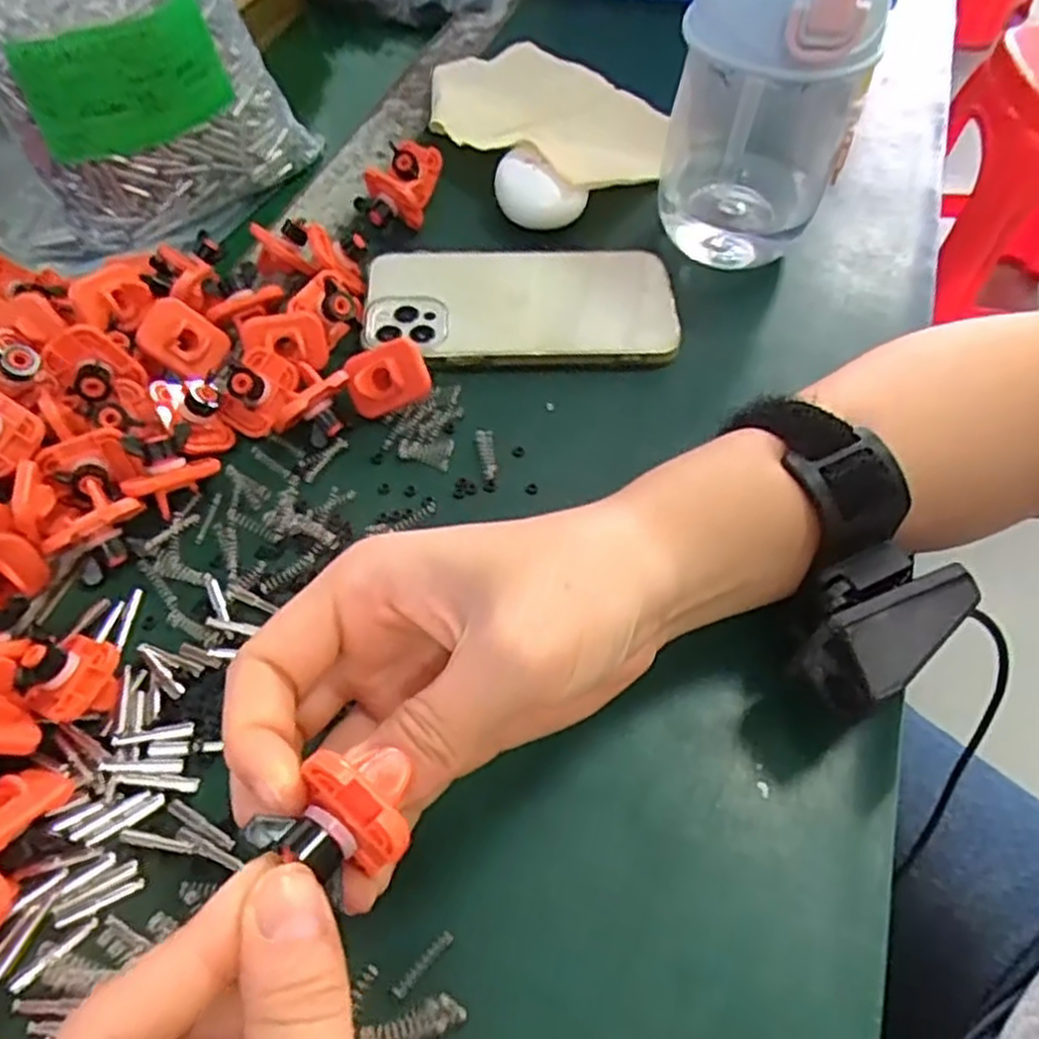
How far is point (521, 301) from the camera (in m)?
0.36
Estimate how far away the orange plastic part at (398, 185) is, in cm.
41.7
